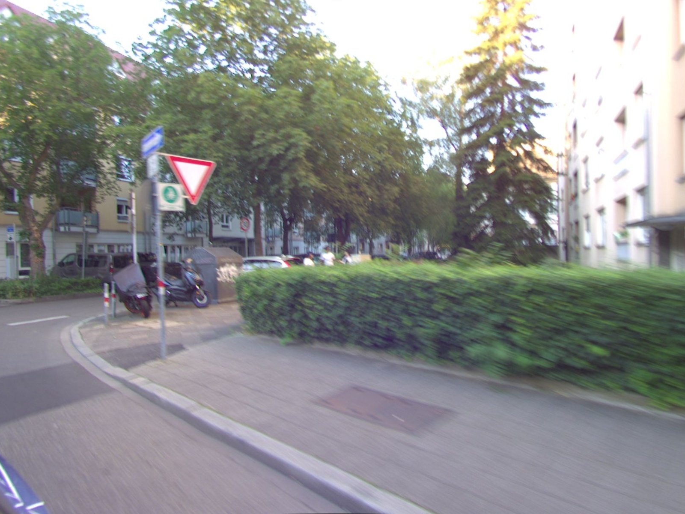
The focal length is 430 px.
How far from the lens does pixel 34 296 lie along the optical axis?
17910mm

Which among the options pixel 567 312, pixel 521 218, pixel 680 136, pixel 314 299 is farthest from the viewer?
pixel 521 218

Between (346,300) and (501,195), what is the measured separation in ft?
64.2

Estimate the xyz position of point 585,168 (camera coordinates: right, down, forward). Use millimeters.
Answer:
(12346, -4381, 21733)

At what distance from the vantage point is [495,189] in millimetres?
22286

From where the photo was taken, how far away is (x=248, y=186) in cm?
1662

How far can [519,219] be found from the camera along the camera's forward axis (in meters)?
21.4

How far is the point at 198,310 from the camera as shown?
478 inches

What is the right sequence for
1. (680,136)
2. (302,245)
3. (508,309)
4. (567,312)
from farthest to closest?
(302,245)
(680,136)
(508,309)
(567,312)

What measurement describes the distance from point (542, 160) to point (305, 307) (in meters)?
20.7

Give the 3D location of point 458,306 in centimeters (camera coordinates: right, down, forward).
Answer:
(135, 56, 499)

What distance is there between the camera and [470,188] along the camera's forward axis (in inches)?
950

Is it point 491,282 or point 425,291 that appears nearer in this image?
point 491,282

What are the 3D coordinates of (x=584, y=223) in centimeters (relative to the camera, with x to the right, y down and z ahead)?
(1252, -167, 2224)

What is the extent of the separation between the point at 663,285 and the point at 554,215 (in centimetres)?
1942

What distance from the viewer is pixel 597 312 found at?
13.2 ft

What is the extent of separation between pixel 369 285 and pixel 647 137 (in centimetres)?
1009

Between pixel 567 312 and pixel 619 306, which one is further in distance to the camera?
pixel 567 312

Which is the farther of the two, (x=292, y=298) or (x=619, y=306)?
(x=292, y=298)

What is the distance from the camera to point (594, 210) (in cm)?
1931

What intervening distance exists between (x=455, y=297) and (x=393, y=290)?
847mm

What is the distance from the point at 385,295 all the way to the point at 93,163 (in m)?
18.8

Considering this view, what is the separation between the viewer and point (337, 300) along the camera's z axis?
6.27 metres
